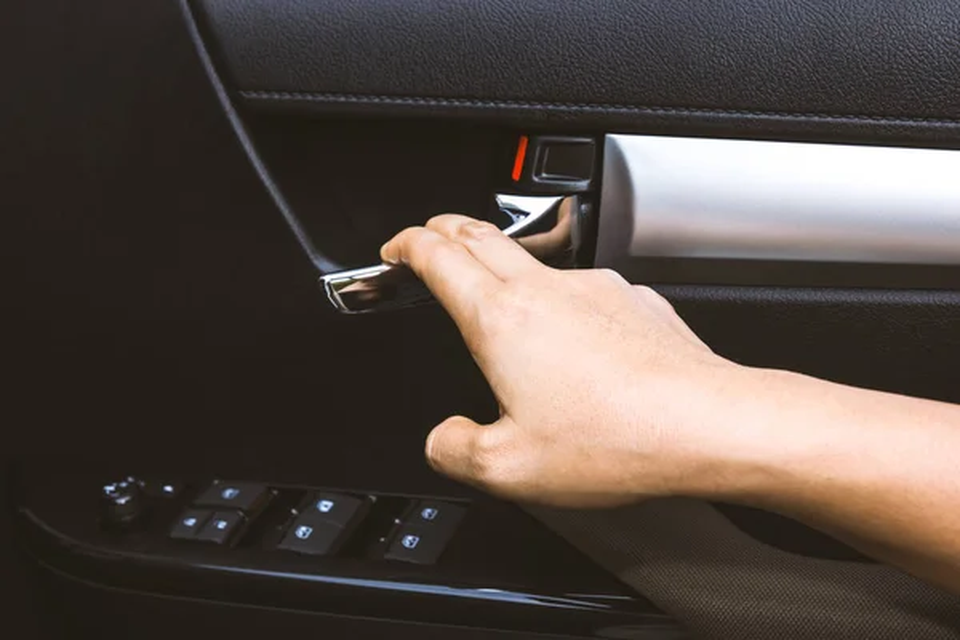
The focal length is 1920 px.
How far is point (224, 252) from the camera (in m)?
0.922
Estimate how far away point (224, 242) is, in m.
0.920
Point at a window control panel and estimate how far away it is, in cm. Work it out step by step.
Pixel: (288, 519)
Opposite edges: (109, 506), (455, 532)
Size in pixels = sqrt((455 - 109)**2 + (532 - 506)**2) = 347 px
Physical size ~ 17.5 cm
Depth = focal length * physical size / size in pixels = 1920 * 17.5 / 347 = 96.8 cm
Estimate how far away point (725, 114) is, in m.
0.875
